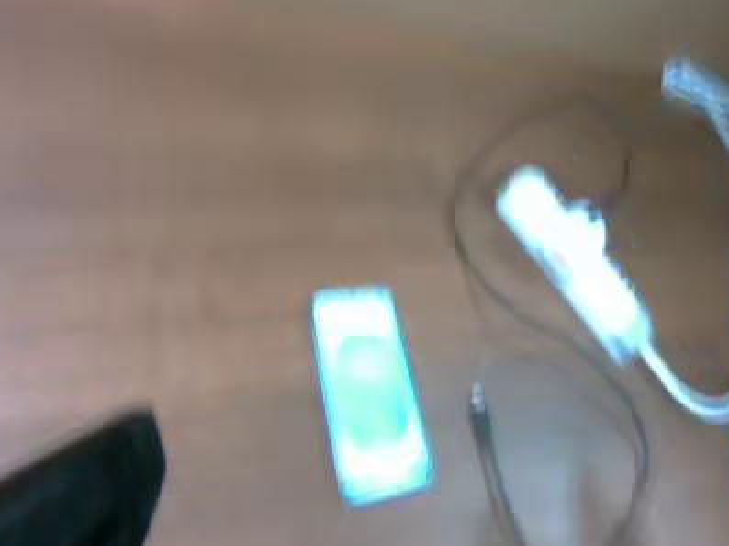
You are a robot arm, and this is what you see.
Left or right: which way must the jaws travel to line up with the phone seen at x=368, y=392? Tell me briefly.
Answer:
Confirmed: left.
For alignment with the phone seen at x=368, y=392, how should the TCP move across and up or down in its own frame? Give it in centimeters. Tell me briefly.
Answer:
The gripper should go 6.7 centimeters left and 23.7 centimeters down.
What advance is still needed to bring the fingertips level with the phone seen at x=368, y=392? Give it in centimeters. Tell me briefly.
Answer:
That'd be 27.8 centimeters.
